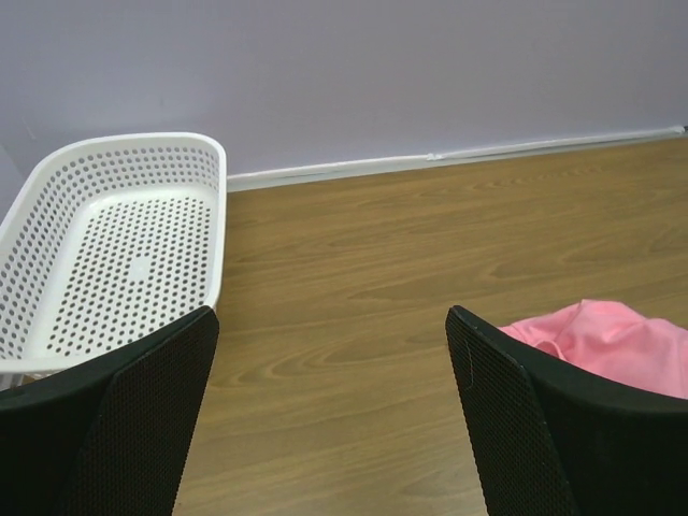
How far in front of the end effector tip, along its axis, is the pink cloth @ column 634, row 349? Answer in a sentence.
To be level with the pink cloth @ column 634, row 349, the gripper must still advance 108mm.

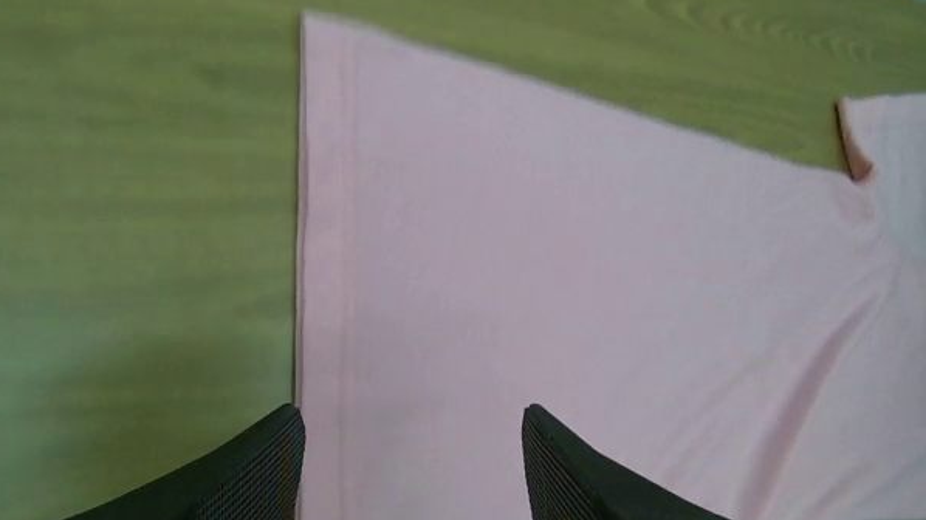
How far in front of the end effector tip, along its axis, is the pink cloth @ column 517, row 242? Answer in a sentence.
To be level with the pink cloth @ column 517, row 242, the gripper must still advance 141mm.

